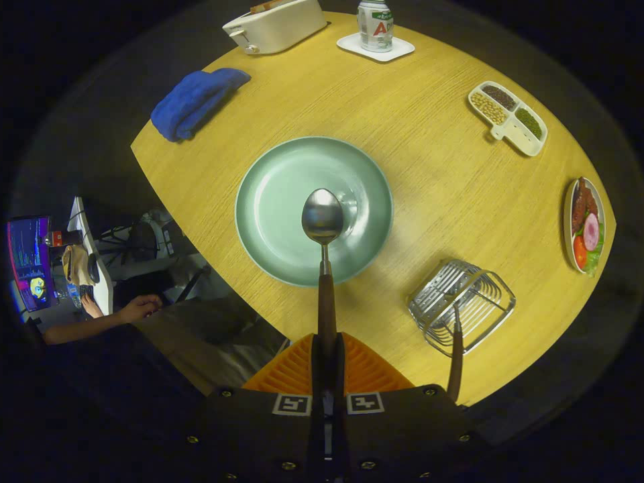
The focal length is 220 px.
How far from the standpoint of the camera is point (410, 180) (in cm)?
26.2

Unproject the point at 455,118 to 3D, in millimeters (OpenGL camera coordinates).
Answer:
(197, 218, -236)

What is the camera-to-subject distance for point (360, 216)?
0.890ft

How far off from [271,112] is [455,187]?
307 mm

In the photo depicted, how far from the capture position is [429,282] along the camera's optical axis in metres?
0.247

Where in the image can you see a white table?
[104,292]

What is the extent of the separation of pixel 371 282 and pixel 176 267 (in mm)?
1411

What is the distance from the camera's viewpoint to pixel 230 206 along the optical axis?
1.037 feet

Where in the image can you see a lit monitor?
[31, 261]

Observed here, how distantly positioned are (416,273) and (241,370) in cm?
34.8

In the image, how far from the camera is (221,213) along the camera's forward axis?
32.0cm

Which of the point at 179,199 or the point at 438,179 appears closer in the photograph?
the point at 438,179

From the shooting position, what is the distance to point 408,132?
25.6 centimetres

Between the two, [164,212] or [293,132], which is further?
[164,212]

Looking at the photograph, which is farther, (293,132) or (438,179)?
(293,132)

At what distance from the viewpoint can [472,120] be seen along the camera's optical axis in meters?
0.229

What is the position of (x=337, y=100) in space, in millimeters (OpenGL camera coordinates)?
(20, 248, -271)

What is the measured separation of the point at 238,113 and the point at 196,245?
0.274 metres

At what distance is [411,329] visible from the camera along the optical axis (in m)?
0.276
